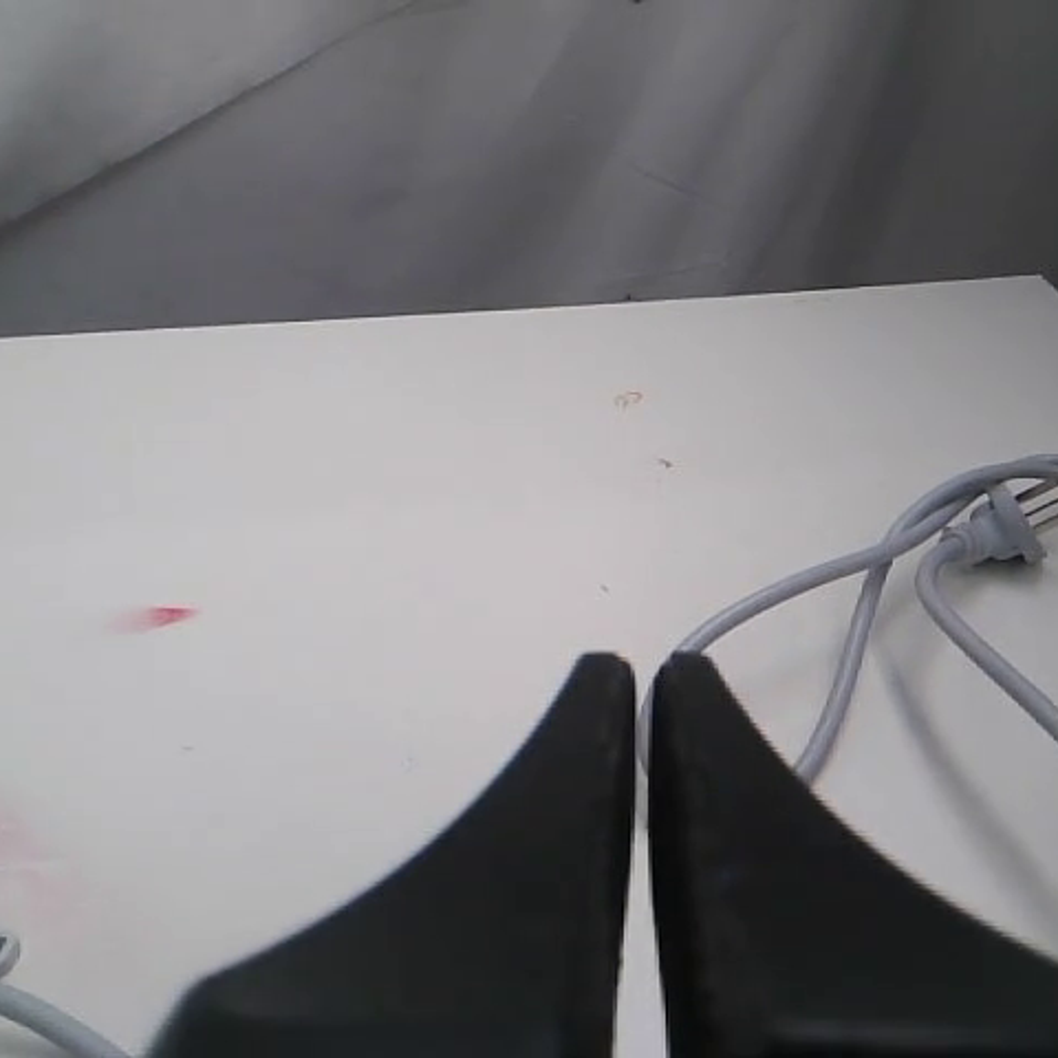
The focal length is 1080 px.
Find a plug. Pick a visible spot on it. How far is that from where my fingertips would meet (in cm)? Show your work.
Where the fingertips would meet: pixel (643, 785), depth ≈ 12.0 cm
Plug: pixel (1006, 527), depth ≈ 41.8 cm
Forward = object depth - fingertip depth = 41.8 - 12.0 = 29.8 cm
Right of the fingertips ≈ 14.3 cm
Down from the fingertips ≈ -1.5 cm
Total distance = sqrt(forward^2 + right^2 + down^2) = sqrt(29.8^2 + 14.3^2 + (-1.5)^2) = 33.1 cm
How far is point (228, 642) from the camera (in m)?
0.419
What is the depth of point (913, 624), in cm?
41.3
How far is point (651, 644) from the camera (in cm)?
40.8
